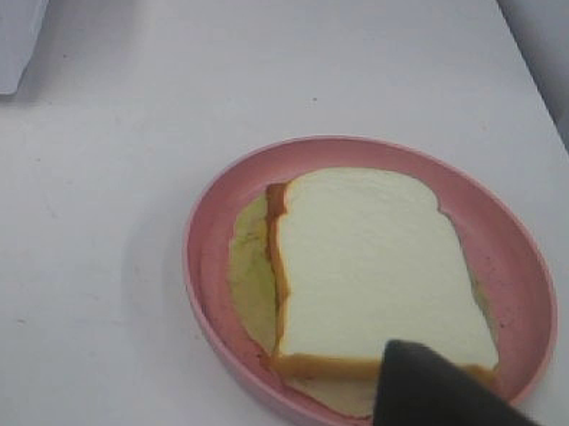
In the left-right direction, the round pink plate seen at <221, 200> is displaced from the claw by 3.3 cm to the right.
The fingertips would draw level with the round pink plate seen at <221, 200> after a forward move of 31.9 cm.
